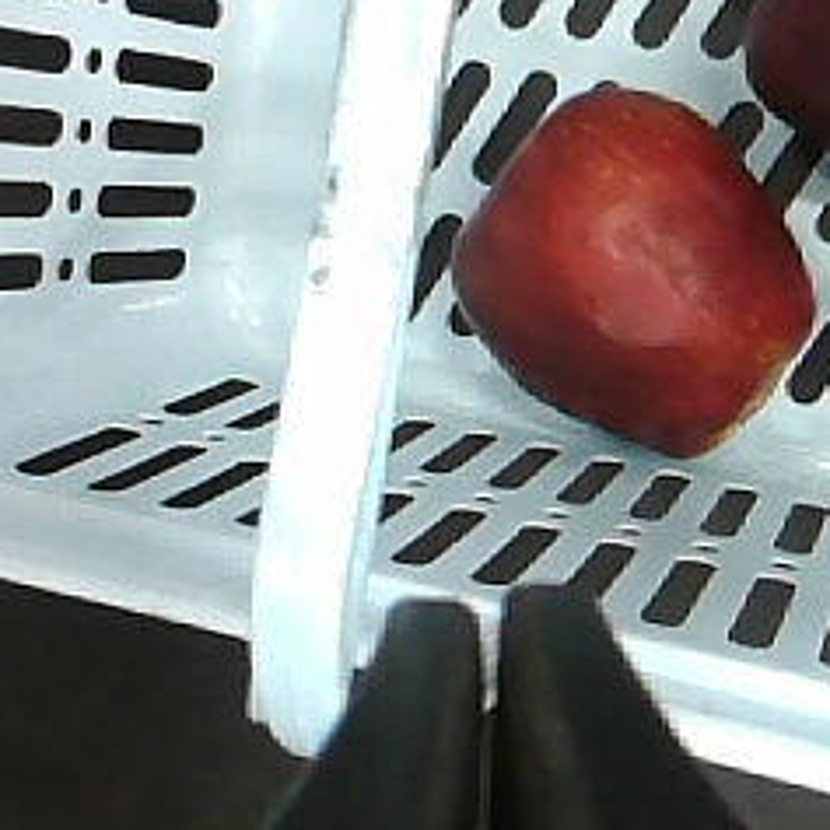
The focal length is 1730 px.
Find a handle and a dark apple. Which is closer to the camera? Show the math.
Handle: at (306, 635), depth ≈ 14.3 cm
Dark apple: at (625, 267), depth ≈ 36.3 cm
Comparison: 14.3 < 36.3
Closer: handle
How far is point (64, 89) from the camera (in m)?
0.386
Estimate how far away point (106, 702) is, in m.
0.484
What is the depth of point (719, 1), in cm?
42.6
